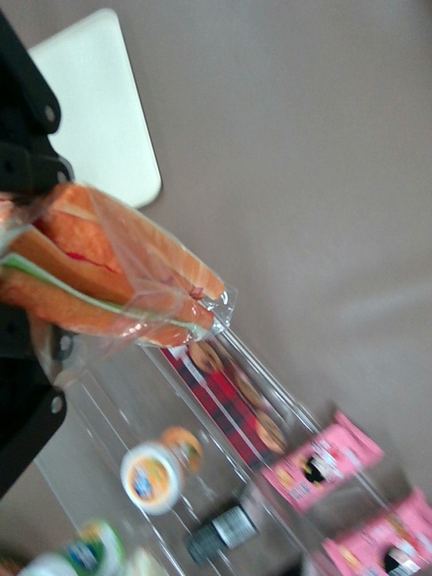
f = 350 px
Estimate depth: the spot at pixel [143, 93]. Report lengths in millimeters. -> approximately 579 mm
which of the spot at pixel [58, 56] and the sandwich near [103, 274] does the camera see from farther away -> the spot at pixel [58, 56]
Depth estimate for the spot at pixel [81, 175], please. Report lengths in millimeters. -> approximately 588 mm
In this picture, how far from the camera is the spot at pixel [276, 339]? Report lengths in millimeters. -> approximately 473 mm
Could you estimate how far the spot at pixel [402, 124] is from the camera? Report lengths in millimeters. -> approximately 462 mm
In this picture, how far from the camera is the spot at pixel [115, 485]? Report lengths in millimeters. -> approximately 511 mm
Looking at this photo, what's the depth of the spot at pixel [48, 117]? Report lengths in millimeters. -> approximately 102 mm
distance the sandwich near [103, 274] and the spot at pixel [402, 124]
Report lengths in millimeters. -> approximately 507 mm
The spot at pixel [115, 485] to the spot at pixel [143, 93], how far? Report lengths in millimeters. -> approximately 626 mm
